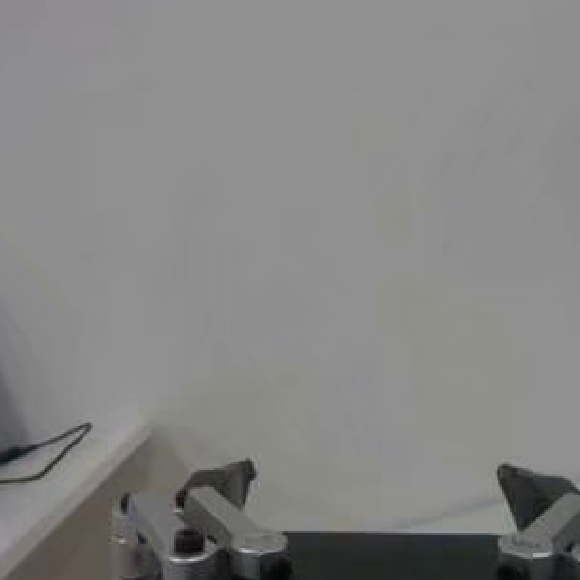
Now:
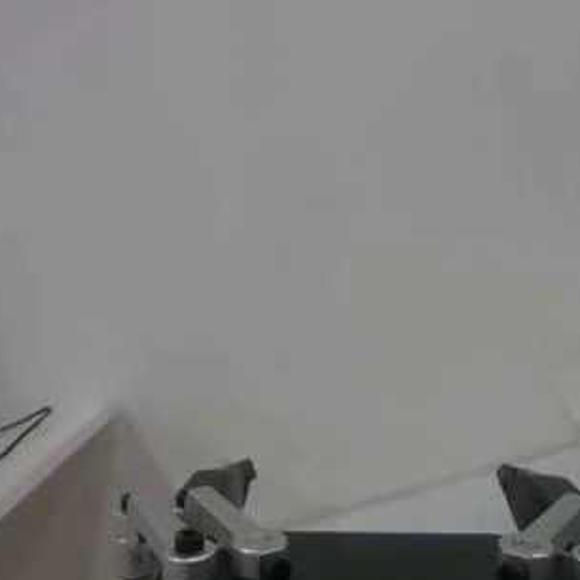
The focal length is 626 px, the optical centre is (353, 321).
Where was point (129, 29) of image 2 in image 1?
[175, 56]
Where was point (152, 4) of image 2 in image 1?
[198, 32]
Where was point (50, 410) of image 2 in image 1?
[91, 425]
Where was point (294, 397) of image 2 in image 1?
[330, 416]
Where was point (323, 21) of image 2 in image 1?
[364, 48]
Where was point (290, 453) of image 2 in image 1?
[325, 473]
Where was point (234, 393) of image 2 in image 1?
[270, 412]
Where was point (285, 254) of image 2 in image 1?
[323, 276]
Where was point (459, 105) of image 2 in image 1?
[498, 130]
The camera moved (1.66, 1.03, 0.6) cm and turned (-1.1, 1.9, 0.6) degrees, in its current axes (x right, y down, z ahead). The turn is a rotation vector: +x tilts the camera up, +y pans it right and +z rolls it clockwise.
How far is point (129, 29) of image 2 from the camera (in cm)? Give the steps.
Same point in image 1: (175, 56)
Lens distortion: small
With the camera's turn undone = (175, 56) rotated by (1.1, -1.9, -0.6) degrees = (148, 41)
Parallax in x = 148 - 129 = 19 px
Pixels from centre = 148 - 353 = -205 px
Depth = (focal length * move right - pixels from centre * move ahead) / parallax = (626 * 1.66 - (-205) * 0.6) / 19 = (1039.16 - (-123)) / 19 = 1162.16 / 19 = 61.2 cm
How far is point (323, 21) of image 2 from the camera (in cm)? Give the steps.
Same point in image 1: (364, 48)
Lens distortion: small
With the camera's turn undone = (364, 48) rotated by (1.1, -1.9, -0.6) degrees = (340, 34)
Parallax in x = 340 - 323 = 17 px
Pixels from centre = 340 - 353 = -13 px
Depth = (focal length * move right - pixels from centre * move ahead) / parallax = (626 * 1.66 - (-13) * 0.6) / 17 = (1039.16 - (-7.8)) / 17 = 1046.96 / 17 = 61.6 cm
